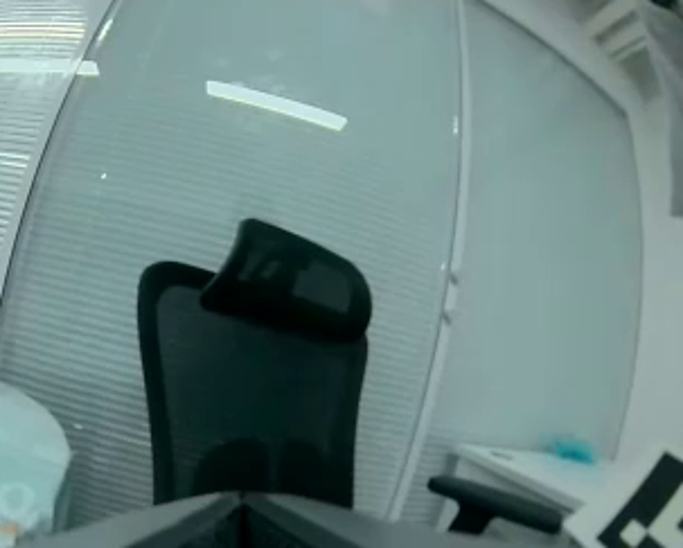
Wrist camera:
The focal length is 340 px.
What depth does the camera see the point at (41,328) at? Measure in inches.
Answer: 21.9 in
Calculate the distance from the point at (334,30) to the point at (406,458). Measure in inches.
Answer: 49.2 in
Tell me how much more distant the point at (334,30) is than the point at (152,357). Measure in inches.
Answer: 21.3 in
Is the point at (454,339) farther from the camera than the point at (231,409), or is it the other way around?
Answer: the point at (454,339)
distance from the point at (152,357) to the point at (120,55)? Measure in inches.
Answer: 33.0 in
